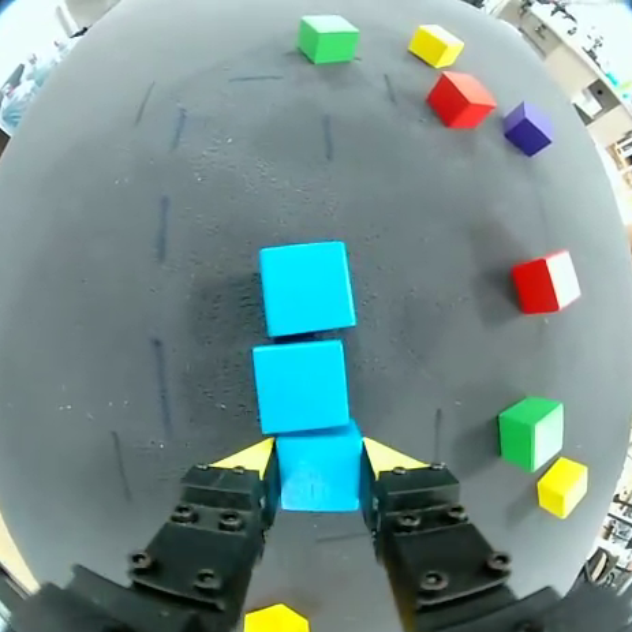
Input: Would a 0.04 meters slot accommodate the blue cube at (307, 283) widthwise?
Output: yes
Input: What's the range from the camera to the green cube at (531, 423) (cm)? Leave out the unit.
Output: 11.0
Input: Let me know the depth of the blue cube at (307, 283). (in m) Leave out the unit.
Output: 0.094
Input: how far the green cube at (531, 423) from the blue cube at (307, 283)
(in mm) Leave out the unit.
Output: 127
